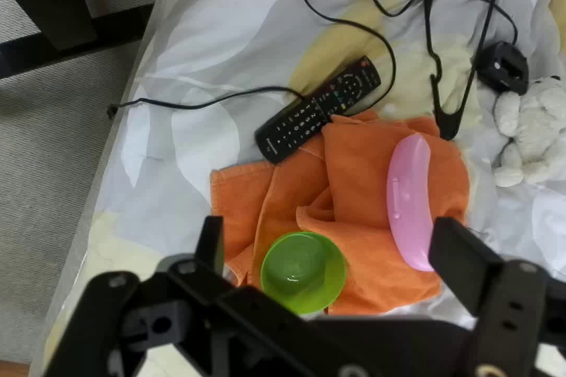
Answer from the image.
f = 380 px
Edge to edge, how wide is the pink banana-shaped case? Reply in plain English.
The pink banana-shaped case measures 5.2 centimetres across.

what is distance of the green bowl to the camera
Reply in plain English.
The green bowl sits 57.8 centimetres from the camera.

How long is the pink banana-shaped case in reality? Reply in plain English.
Measured along its longest side, the pink banana-shaped case is about 17.5 centimetres.

Please report the distance between the lens and the pink banana-shaped case. Reply in plain English.
The pink banana-shaped case sits 47.9 centimetres from the camera.

The green bowl at (x=303, y=273) to the orange cloth at (x=355, y=172), how far? Reply in plain English.
The 3D distance between the green bowl and the orange cloth comes to 17.1 centimetres.

